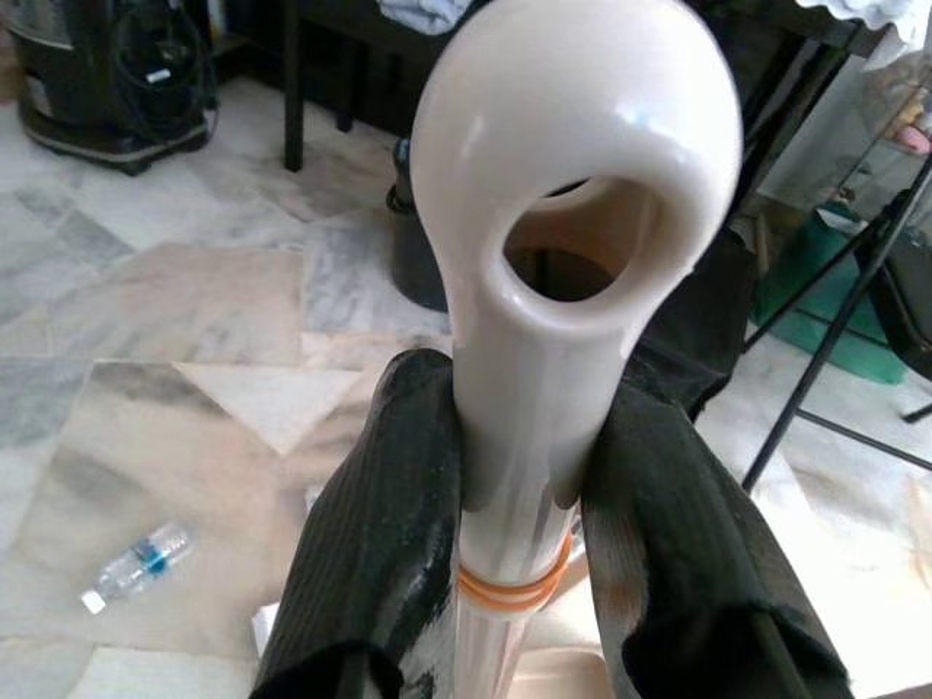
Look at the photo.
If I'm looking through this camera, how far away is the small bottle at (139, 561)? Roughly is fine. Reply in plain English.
Maybe 28 inches.

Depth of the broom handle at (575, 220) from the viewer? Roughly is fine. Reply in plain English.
Looks like 3 inches.

